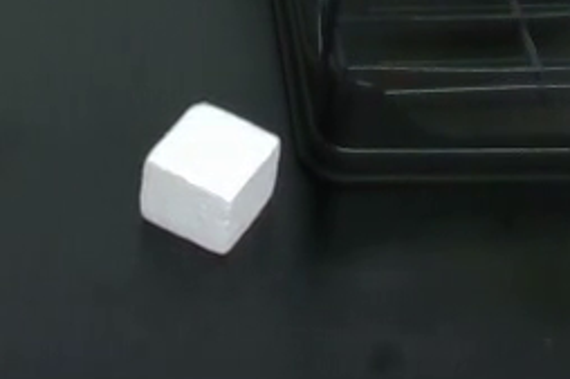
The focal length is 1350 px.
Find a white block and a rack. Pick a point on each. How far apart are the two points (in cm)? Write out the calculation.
White block: pixel (209, 176), depth ~ 44.8 cm
Rack: pixel (445, 54), depth ~ 53.0 cm
Gap in the image plane ~ 10.0 cm
Depth gap = 53.0 - 44.8 = 8.2 cm
Distance = sqrt(gap in the image plane**2 + depth gap**2) = sqrt(10.0**2 + 8.2**2) = 12.9 cm
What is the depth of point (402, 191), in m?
0.484
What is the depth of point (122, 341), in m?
0.427
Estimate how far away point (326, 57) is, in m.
0.483
